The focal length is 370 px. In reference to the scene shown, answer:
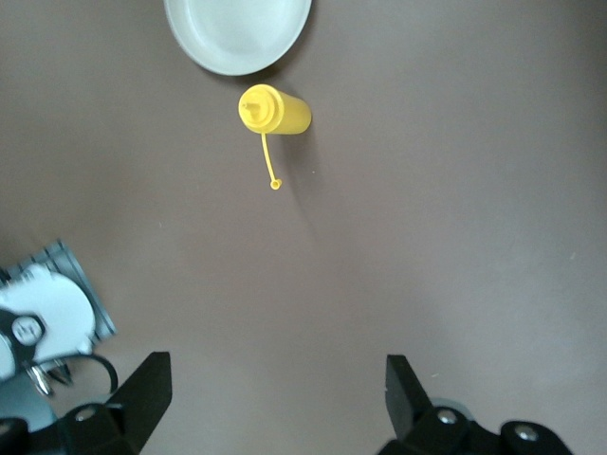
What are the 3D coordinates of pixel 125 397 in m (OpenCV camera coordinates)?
(-0.057, 0.053, 0.115)

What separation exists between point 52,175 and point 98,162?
0.101 metres

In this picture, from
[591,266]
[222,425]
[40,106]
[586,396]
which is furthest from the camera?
[222,425]

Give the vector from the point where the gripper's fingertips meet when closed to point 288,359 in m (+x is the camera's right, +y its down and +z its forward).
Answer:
(-0.017, 0.154, 0.435)

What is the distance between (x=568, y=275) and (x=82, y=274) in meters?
0.768

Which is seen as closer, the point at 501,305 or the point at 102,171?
the point at 501,305

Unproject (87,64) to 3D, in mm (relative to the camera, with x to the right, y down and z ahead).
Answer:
(-335, -253, 558)

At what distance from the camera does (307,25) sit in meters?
0.469

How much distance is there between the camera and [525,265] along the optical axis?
47.6cm

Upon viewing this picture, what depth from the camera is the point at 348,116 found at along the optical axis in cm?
48.4

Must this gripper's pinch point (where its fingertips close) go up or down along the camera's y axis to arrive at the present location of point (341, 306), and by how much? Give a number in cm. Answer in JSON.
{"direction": "down", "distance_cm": 5.7}

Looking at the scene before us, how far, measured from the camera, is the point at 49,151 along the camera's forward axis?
0.614m

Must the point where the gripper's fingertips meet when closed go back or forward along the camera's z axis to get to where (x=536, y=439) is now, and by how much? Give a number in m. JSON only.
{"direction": "back", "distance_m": 0.072}

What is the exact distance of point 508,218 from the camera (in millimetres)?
467

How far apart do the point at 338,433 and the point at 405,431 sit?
0.571 metres

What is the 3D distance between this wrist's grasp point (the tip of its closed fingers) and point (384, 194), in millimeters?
369

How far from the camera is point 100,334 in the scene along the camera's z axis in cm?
68.7

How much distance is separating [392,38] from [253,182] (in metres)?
0.263

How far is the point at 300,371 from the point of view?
1.966 feet

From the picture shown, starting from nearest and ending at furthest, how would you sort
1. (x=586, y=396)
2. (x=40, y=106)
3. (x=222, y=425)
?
(x=586, y=396), (x=40, y=106), (x=222, y=425)

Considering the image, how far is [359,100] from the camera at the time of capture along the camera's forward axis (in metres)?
0.475

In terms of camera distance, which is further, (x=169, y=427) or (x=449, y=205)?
(x=169, y=427)

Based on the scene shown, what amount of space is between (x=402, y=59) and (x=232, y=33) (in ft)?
0.745

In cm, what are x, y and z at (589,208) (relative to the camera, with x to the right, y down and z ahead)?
(34.5, -2.6, 44.2)

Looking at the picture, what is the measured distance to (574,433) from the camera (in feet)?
1.689

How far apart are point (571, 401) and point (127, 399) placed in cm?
60.5

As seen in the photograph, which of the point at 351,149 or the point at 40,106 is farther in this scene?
the point at 40,106
